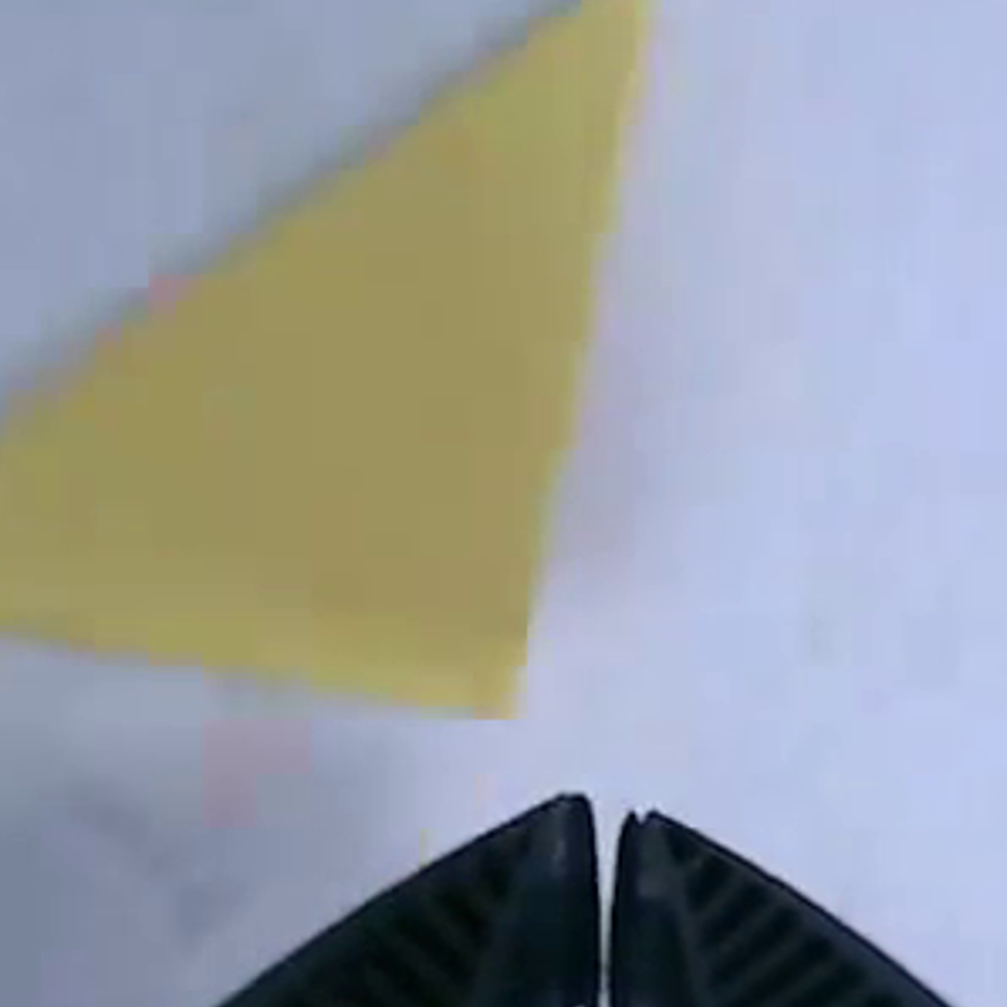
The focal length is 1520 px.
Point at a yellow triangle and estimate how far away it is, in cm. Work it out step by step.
Pixel: (305, 407)
Endpoints: (214, 261), (519, 682)
Span in pixels = √((519 − 214)² + (682 − 261)²) = 520 px
True span ≈ 5.3 cm
Depth = focal length × true span / span in pixels = 1520 × 5.3 / 520 = 15.5 cm
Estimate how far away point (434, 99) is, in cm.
15.2
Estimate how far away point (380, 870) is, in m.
0.17
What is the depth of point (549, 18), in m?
0.15
